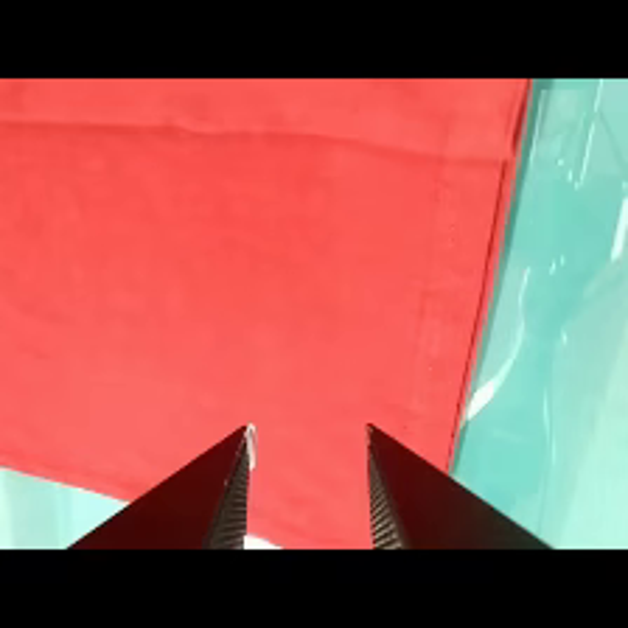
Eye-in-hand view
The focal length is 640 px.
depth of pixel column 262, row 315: 32.4 cm
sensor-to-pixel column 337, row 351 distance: 31.9 cm
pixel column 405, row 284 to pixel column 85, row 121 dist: 17.3 cm
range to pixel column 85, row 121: 31.4 cm
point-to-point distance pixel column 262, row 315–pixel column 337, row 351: 4.2 cm
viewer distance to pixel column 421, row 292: 29.5 cm
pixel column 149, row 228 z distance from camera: 32.5 cm
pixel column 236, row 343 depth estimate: 33.5 cm
